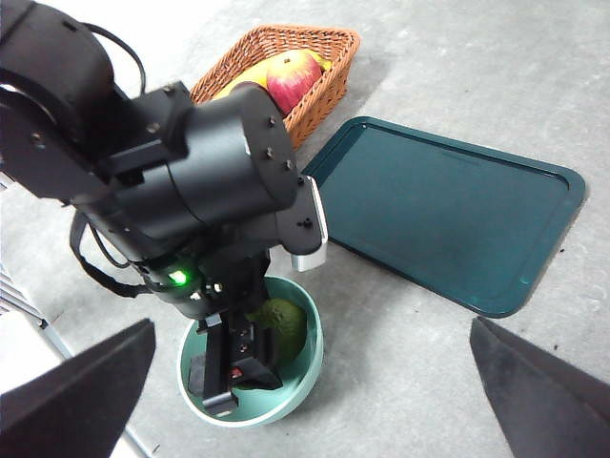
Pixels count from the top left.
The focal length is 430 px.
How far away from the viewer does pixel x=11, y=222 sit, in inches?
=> Roughly 25.3 inches.
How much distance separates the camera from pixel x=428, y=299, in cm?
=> Roughly 37.1 centimetres.
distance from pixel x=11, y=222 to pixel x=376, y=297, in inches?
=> Roughly 22.4 inches.
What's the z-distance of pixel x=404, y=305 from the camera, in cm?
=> Roughly 37.4 centimetres.
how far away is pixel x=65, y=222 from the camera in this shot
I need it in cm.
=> Roughly 59.9 centimetres.
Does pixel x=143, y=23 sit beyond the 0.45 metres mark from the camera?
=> Yep.
